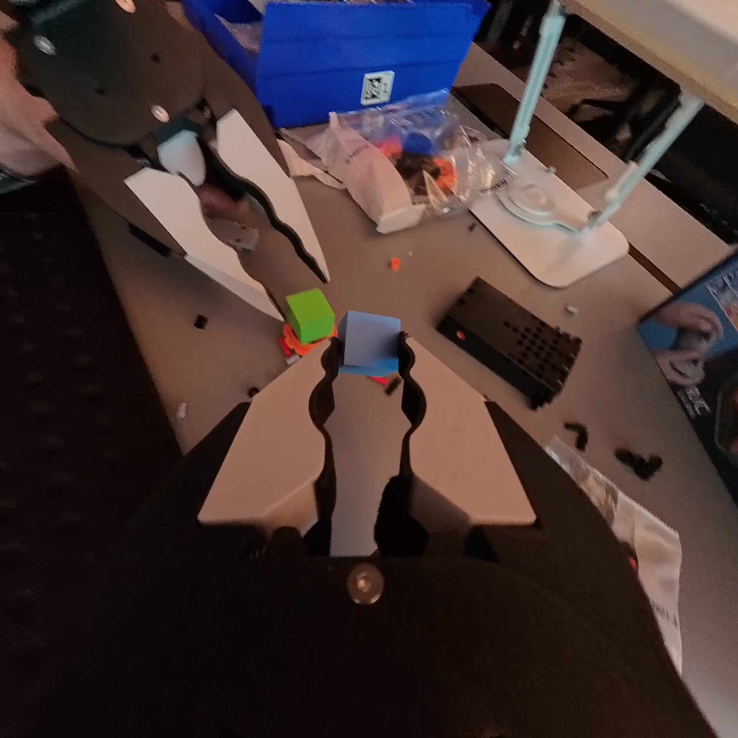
| the spot at pixel [429, 80] depth from viewpoint | 40.3 centimeters |
| the spot at pixel [461, 657] distance from viewpoint | 4.2 centimeters |
| more remote of the spot at pixel [200, 64] and the spot at pixel [479, 209] | the spot at pixel [479, 209] |
| range to the spot at pixel [499, 363] | 24.8 centimeters |
| depth reading for the spot at pixel [33, 239] | 21.5 centimeters |
